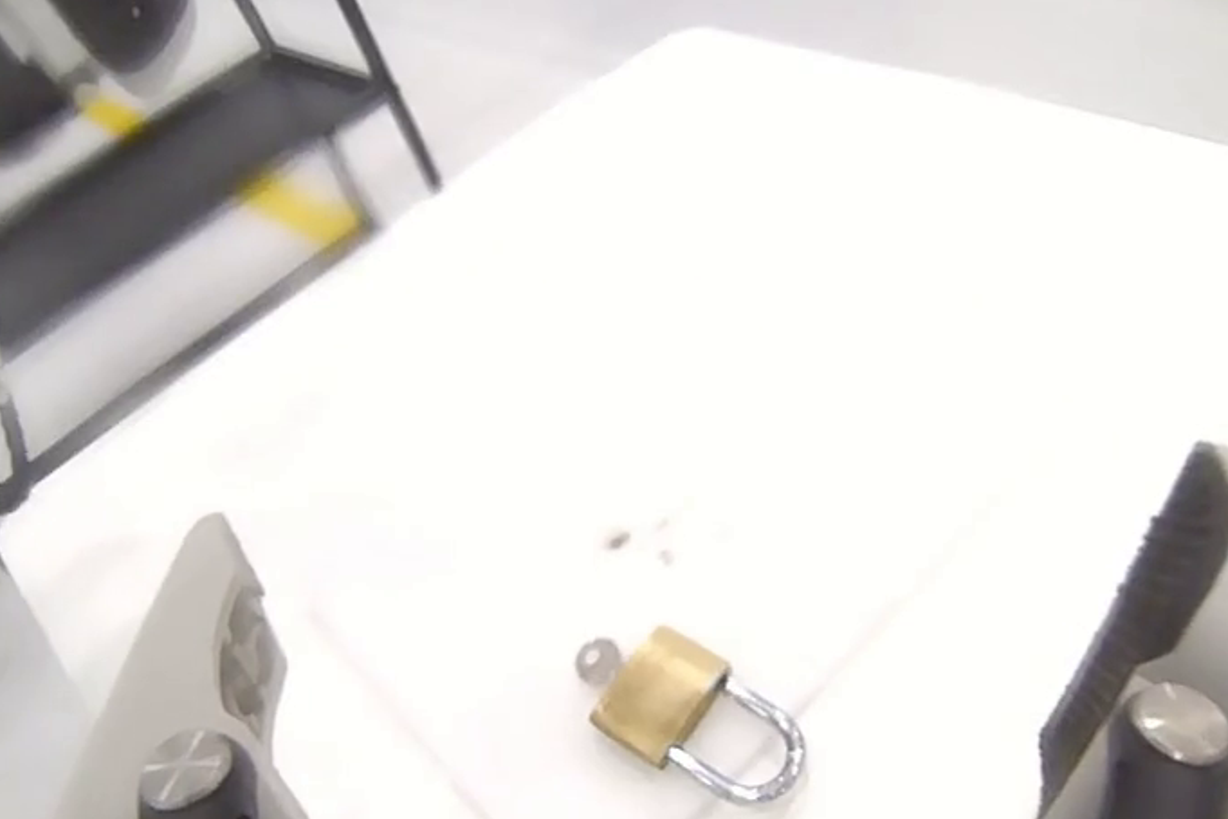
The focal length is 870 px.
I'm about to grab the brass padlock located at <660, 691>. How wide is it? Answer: Approximately 0.045 metres.
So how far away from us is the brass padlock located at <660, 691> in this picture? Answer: Maybe 0.314 metres.
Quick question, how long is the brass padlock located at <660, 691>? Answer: Around 0.096 metres, longest side.
